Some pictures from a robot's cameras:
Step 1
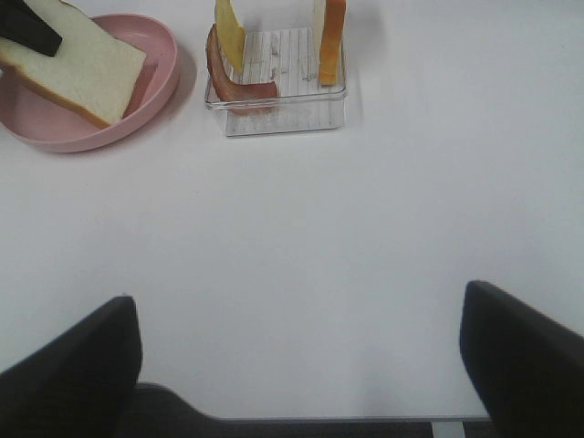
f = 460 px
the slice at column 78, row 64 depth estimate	46 cm.
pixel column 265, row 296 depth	36 cm.
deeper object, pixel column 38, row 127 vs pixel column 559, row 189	Pixel column 38, row 127.
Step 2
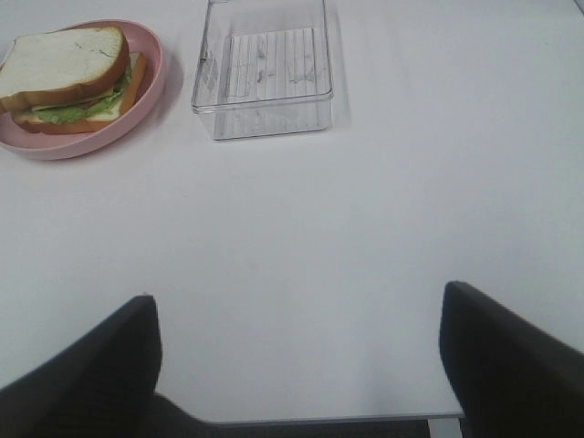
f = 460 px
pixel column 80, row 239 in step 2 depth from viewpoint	41 cm.
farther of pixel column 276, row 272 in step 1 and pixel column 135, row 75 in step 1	Pixel column 135, row 75 in step 1.
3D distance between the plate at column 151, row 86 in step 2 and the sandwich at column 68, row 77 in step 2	8 cm.
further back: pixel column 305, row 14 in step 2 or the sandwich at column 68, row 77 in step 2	Pixel column 305, row 14 in step 2.
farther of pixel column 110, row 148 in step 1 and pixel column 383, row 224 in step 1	Pixel column 110, row 148 in step 1.
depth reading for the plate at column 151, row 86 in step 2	47 cm.
